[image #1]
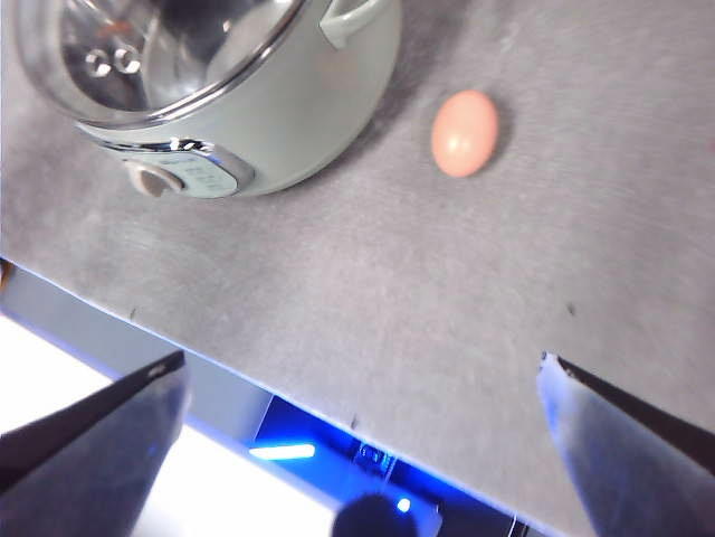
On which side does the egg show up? Right.
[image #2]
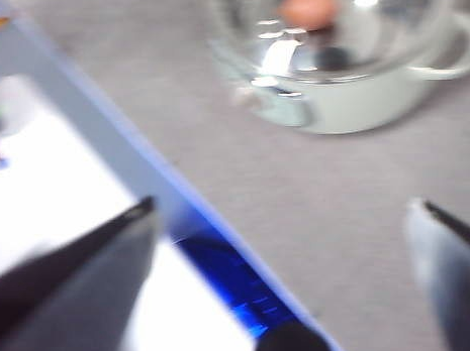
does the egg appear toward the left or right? Right.
